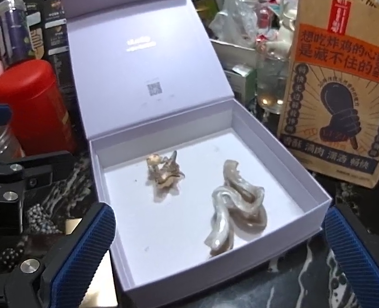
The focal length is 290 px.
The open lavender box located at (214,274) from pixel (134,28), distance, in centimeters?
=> About 37.5 centimeters.
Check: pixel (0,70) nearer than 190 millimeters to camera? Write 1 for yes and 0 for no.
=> 0
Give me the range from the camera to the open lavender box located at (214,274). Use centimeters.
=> About 25.8 centimeters.
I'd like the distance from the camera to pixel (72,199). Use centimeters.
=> About 37.7 centimeters.
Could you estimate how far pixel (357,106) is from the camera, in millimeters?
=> About 282 millimeters.
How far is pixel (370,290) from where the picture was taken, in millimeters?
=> About 70 millimeters.
